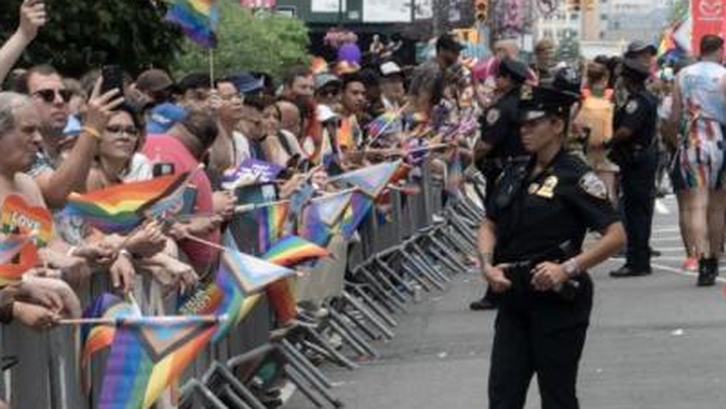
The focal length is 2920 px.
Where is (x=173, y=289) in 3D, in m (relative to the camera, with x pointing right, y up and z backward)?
(-0.85, -0.38, -13.12)

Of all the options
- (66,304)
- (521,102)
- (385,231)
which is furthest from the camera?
(385,231)

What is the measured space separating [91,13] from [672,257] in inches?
454

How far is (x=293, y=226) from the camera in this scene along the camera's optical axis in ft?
57.7

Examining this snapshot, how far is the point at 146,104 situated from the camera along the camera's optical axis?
17.3 m

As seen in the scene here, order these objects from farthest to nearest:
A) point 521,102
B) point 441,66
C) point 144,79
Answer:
1. point 441,66
2. point 144,79
3. point 521,102

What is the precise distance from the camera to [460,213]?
3507 cm

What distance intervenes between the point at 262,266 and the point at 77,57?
6405mm

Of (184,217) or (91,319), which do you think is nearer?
(91,319)

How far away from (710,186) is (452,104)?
8.91m

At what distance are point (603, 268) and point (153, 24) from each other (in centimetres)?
816

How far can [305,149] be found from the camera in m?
21.9

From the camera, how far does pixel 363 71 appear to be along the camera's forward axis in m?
28.1

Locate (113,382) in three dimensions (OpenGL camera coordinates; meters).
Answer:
(-0.95, -0.67, -11.13)

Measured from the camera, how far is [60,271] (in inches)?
422

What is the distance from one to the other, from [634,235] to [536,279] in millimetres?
14529

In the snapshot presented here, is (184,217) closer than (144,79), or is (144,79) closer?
(184,217)

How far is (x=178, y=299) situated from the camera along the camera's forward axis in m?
13.6

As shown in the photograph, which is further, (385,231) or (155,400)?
(385,231)

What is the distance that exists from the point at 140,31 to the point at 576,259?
347 inches

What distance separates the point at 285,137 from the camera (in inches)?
835

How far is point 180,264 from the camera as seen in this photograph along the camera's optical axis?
40.0 feet

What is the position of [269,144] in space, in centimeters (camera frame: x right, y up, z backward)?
(-64, 41, -2009)
